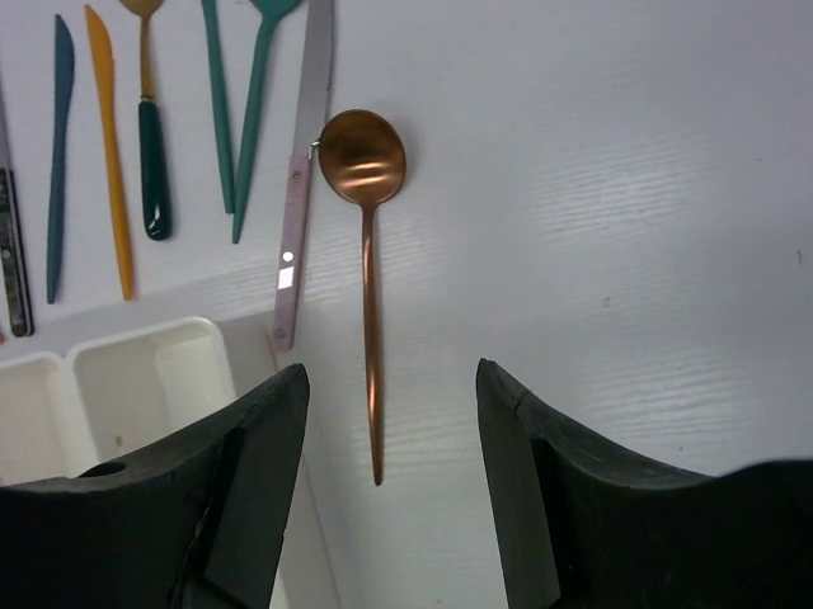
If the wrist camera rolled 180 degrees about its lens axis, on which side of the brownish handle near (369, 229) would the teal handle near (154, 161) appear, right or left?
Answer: right
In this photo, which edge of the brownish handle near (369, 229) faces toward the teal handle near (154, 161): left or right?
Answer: left
